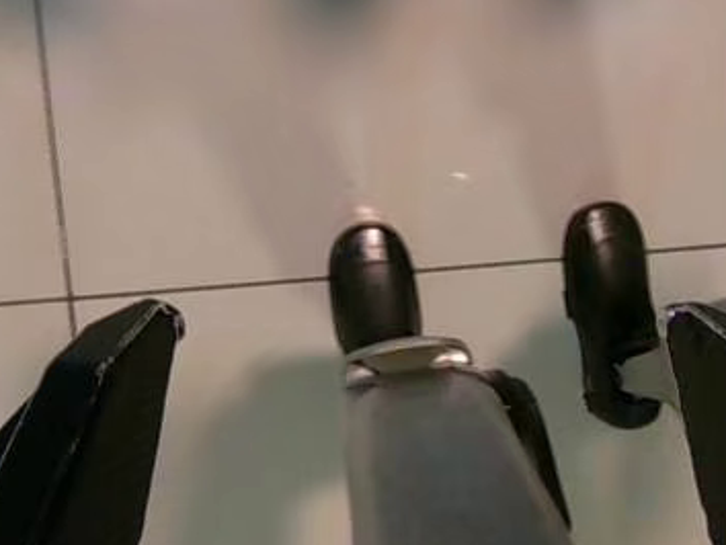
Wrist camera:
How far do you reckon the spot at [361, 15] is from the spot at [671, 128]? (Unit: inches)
10.8

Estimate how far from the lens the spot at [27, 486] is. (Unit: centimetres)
7.5

